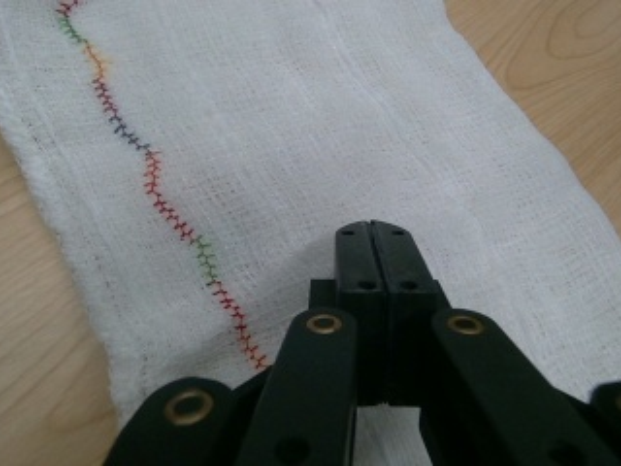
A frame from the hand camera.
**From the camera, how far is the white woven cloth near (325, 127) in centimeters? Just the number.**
14.3

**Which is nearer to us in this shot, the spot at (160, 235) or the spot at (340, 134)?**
spot at (160, 235)

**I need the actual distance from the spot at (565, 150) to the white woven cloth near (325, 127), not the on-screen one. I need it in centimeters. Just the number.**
9.6

